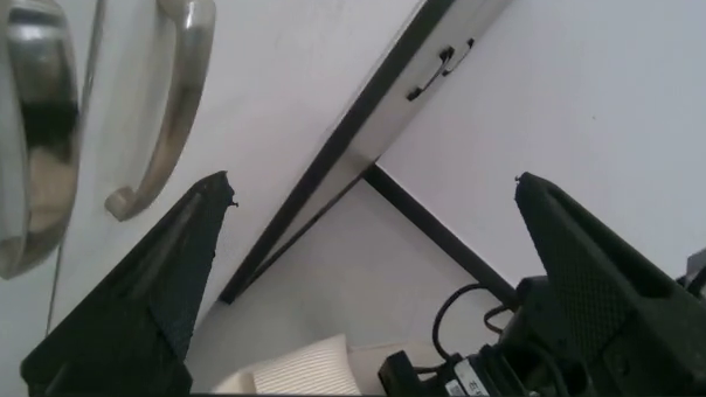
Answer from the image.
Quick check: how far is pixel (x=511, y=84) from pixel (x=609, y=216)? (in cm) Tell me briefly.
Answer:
44.6cm or so.
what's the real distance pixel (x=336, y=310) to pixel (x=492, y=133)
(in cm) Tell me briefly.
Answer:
66.8cm or so.
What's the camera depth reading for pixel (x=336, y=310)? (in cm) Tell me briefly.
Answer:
About 106.8cm from the camera.
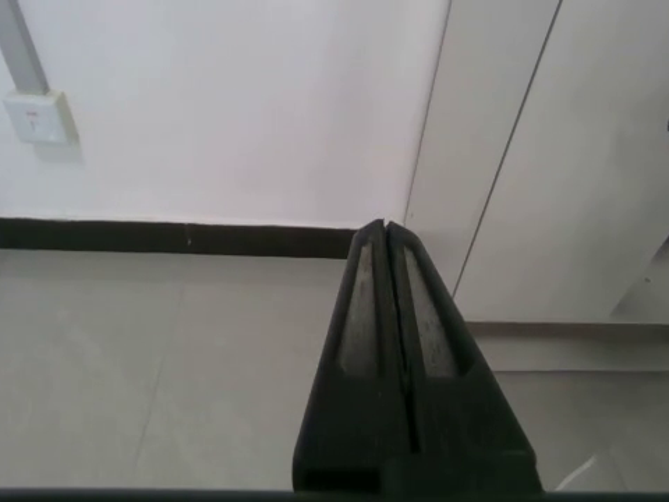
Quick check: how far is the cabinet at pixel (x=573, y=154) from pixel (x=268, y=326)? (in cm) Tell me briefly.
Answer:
58.1cm or so.
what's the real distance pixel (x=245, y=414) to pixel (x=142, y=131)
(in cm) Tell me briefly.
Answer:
50.0cm or so.
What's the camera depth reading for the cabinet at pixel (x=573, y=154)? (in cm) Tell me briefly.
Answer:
About 50.6cm from the camera.
